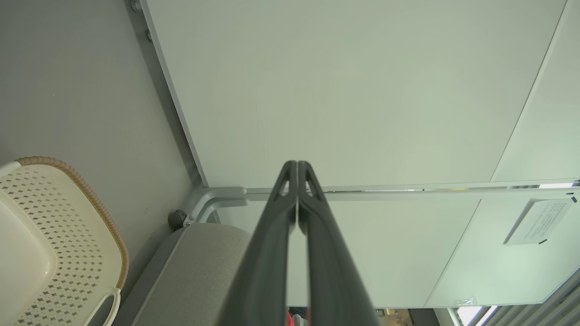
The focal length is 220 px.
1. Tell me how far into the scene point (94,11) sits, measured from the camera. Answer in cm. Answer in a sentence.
From where the picture was taken, point (94,11) is about 50.5 centimetres away.
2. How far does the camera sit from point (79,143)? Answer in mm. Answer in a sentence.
In this image, the depth of point (79,143) is roughly 474 millimetres.
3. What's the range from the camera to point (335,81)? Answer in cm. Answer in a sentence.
From the viewpoint of this photo, point (335,81) is 66.7 centimetres away.
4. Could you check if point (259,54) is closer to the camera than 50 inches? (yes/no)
Yes
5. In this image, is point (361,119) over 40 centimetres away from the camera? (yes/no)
Yes
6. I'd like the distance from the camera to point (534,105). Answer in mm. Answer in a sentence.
The depth of point (534,105) is 660 millimetres.
